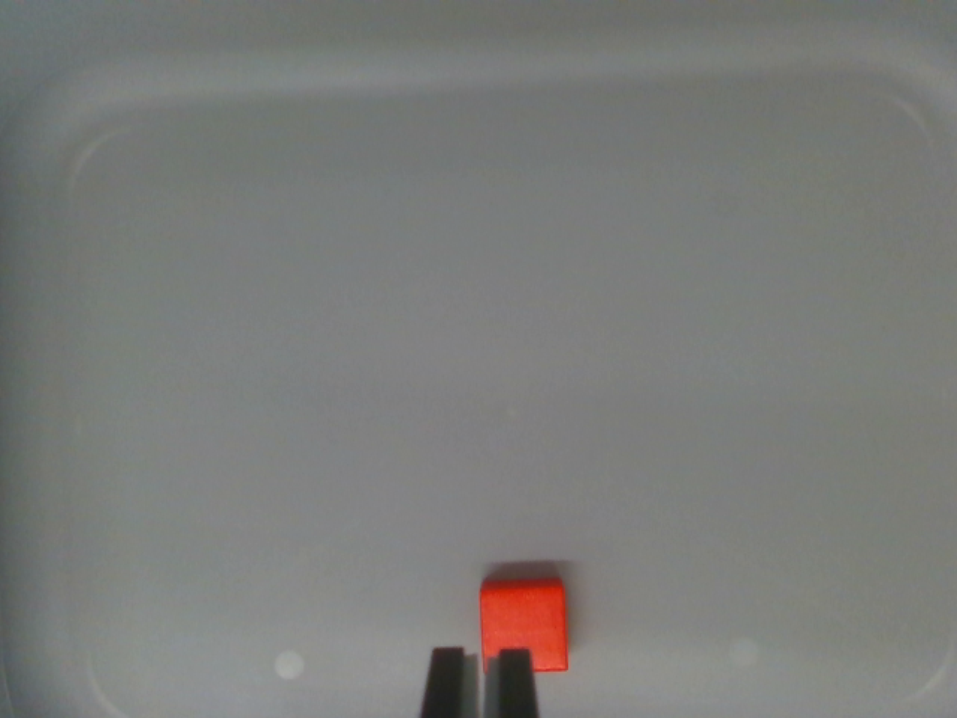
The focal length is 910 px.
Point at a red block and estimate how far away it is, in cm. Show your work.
Pixel: (524, 612)
Endpoints: (482, 627), (566, 624)
Size in pixels = sqrt((566 - 482)**2 + (627 - 624)**2) = 84 px
Physical size ~ 4.3 cm
Distance = focal length * physical size / size in pixels = 910 * 4.3 / 84 = 46.6 cm
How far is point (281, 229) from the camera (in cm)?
50.6
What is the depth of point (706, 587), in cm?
49.5
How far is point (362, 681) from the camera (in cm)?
50.2
